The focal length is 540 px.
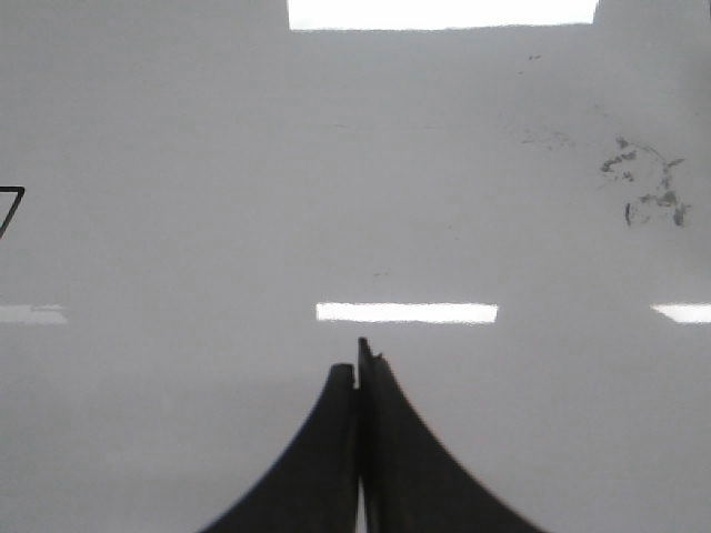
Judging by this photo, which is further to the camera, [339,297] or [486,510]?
[339,297]

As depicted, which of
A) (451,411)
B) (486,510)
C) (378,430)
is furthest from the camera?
(451,411)

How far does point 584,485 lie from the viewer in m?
0.30

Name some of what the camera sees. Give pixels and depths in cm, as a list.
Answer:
- board (223,167): 35.1 cm

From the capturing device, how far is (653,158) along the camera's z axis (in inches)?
13.50

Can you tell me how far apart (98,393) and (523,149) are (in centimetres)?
30.1

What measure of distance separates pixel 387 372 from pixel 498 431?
0.743 ft

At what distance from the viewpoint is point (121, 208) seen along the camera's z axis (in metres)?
0.35

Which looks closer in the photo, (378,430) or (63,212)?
(378,430)

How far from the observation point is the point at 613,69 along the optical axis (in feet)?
1.16

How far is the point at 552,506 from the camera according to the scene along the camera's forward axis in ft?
0.97

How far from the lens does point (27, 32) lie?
0.37 m

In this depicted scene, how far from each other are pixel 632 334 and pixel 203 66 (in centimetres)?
31.6

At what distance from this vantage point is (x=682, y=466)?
0.30 m

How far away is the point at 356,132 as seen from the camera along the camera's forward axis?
351 millimetres

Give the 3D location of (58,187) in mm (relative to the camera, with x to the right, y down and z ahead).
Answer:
(-195, -44, 355)

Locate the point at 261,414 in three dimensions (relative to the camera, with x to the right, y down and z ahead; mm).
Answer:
(-58, 94, 322)

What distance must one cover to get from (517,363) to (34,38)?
378mm
